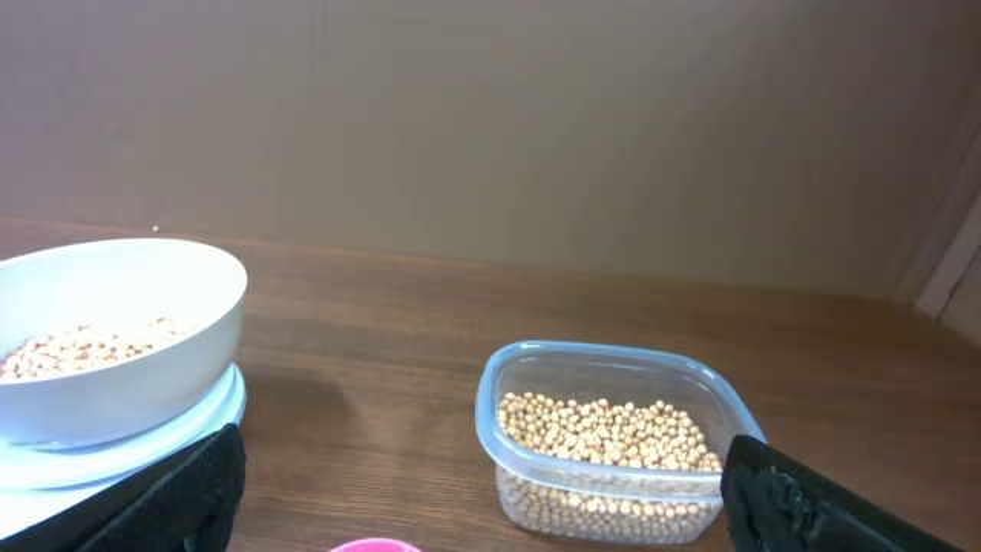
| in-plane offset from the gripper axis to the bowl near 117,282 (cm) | left by 26.8, down by 8.2 |
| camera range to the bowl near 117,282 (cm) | 35.7 |
